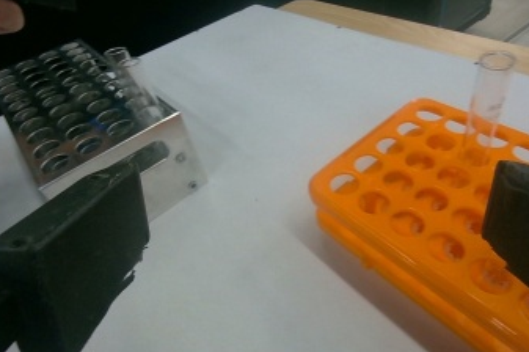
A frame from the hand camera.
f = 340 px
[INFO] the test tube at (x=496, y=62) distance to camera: 16 cm
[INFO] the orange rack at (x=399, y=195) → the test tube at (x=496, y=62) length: 8 cm
